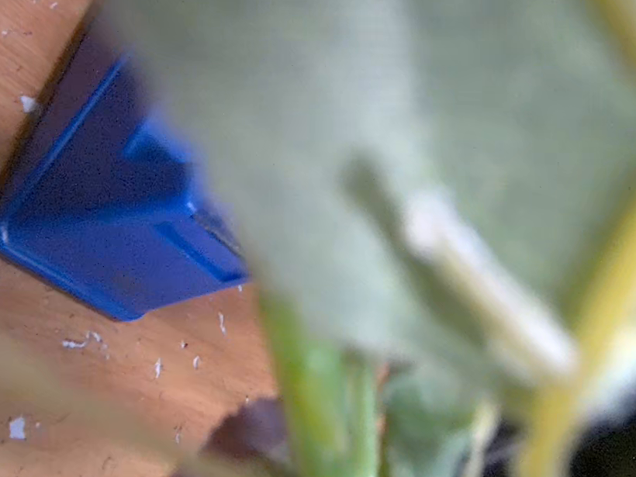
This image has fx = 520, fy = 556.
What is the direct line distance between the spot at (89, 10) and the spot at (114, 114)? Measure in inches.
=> 2.6
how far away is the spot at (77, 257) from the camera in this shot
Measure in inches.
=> 6.1
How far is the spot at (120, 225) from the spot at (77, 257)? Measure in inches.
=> 0.9
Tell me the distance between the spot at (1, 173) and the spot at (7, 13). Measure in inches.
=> 1.9
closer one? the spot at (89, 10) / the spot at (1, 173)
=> spot at (1, 173)
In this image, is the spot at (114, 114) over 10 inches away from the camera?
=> No.
